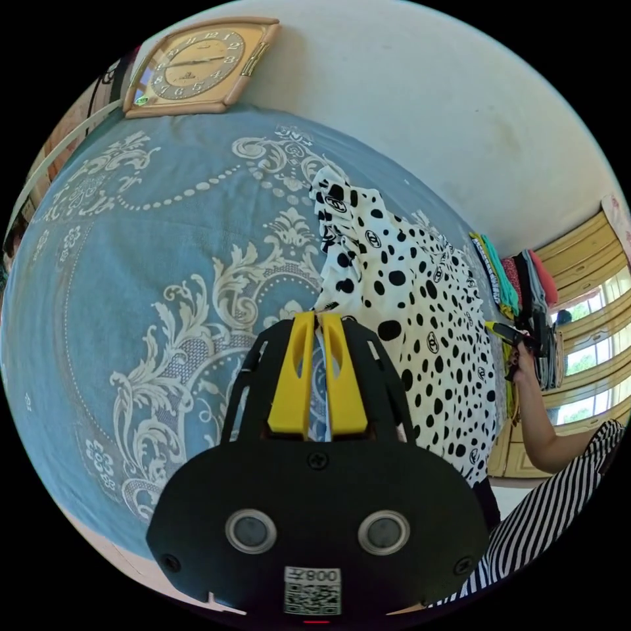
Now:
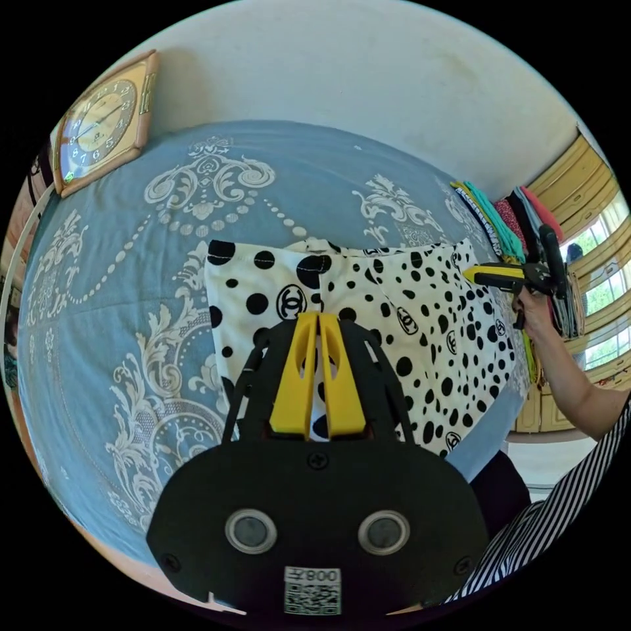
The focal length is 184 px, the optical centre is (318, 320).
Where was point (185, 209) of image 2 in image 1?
[277, 176]
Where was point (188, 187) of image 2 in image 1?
[278, 159]
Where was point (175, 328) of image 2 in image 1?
[260, 267]
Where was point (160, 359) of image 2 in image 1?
[237, 290]
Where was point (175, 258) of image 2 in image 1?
[266, 210]
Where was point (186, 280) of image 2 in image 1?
[277, 232]
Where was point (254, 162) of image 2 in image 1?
[333, 164]
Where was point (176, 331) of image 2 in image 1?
[261, 270]
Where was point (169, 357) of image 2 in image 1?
[248, 291]
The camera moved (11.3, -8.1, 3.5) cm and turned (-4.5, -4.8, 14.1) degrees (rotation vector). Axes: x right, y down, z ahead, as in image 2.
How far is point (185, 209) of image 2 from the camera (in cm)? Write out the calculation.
Same point in image 1: (277, 176)
Lens distortion: too large to triangulate
Depth ≈ 24.5 cm
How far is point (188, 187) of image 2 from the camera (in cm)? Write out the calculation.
Same point in image 1: (278, 159)
Lens distortion: too large to triangulate
Depth ≈ 25.6 cm
